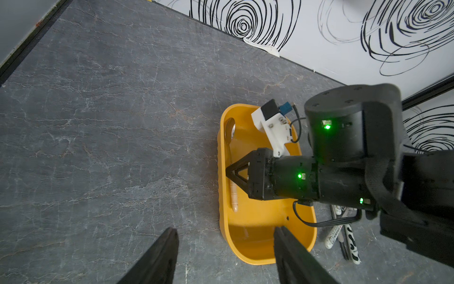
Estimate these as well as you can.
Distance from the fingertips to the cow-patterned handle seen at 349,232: 40.2 cm.
